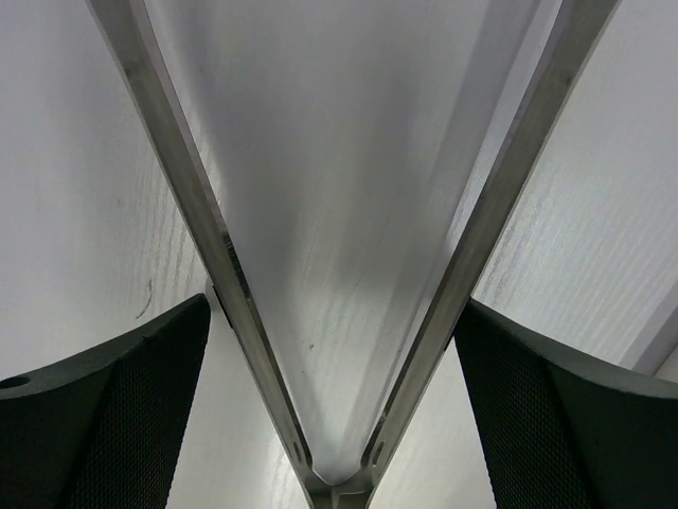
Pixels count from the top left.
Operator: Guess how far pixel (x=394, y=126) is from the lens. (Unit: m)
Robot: 0.126 m.
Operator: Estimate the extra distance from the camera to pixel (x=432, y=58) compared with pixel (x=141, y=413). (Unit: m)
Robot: 0.020 m.
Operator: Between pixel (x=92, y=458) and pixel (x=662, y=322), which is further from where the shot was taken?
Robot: Pixel (x=662, y=322).
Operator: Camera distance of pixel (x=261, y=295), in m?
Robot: 0.151 m.
